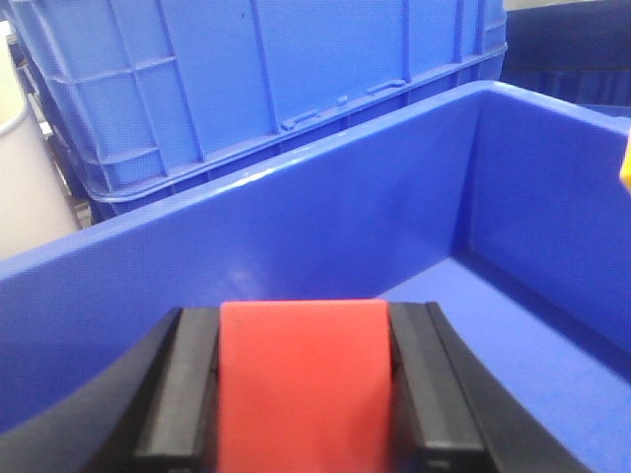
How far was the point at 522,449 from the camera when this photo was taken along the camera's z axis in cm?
6.5

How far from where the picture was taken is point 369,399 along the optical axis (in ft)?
0.311

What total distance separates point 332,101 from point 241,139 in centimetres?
9.0

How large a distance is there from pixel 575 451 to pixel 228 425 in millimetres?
331

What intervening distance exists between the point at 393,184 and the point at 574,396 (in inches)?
8.18

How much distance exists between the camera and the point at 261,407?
0.305ft

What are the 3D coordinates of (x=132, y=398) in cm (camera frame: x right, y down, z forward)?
(-2.6, 2.8, 7.5)

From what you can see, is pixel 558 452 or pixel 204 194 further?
pixel 204 194

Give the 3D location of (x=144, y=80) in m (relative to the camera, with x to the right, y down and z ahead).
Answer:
(-0.108, -0.093, 0.332)

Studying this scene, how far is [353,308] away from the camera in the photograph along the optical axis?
10.3cm

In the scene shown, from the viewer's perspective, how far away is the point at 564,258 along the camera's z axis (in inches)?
15.40

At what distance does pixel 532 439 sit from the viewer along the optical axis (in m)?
0.068

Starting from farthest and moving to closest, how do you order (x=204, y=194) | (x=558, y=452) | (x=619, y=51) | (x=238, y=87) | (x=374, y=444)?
(x=619, y=51), (x=238, y=87), (x=204, y=194), (x=374, y=444), (x=558, y=452)

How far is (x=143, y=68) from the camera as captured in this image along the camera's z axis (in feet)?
1.076

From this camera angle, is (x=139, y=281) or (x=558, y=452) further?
(x=139, y=281)

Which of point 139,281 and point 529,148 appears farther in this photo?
point 529,148

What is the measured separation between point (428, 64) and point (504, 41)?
4.18 inches

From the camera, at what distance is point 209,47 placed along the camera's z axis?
0.346 metres

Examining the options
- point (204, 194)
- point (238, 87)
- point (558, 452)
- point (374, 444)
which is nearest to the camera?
point (558, 452)

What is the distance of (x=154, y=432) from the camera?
0.241ft

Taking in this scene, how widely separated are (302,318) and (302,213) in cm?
27.7

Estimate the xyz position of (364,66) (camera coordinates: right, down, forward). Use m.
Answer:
(0.053, -0.132, 0.427)

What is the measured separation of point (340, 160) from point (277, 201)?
6.0 centimetres
